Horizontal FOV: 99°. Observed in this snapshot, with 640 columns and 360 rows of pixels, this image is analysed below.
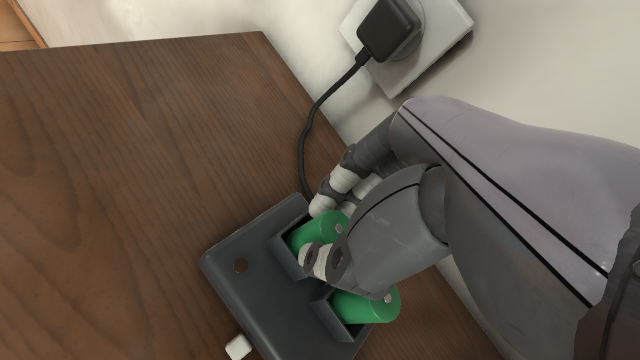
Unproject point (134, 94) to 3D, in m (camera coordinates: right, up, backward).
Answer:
(-0.143, 0.066, -0.211)

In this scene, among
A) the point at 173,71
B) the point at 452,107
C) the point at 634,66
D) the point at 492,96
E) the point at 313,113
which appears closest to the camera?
the point at 452,107

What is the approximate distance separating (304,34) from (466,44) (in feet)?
0.536

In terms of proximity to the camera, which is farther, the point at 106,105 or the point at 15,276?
the point at 106,105

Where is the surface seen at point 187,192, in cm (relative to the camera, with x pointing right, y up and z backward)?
(-9.7, -0.9, -20.1)

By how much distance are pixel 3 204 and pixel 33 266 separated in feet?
0.126

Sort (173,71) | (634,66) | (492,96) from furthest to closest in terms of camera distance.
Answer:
1. (173,71)
2. (492,96)
3. (634,66)

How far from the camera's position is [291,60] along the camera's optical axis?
0.321 metres

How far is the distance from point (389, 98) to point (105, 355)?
268 mm

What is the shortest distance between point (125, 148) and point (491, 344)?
401mm

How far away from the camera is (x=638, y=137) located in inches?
6.84

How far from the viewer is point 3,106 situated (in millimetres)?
166

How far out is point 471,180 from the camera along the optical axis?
61 mm

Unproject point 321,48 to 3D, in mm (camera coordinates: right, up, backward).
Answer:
(2, 139, -289)

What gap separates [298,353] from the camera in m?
0.171

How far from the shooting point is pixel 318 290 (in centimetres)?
19.5

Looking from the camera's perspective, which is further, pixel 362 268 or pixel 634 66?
pixel 634 66

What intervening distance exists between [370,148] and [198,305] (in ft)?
0.478

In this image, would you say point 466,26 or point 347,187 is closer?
point 347,187

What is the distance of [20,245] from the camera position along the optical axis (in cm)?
14.5

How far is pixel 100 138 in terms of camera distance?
0.186 metres

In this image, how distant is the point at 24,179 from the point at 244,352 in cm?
16.2

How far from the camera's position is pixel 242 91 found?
269mm
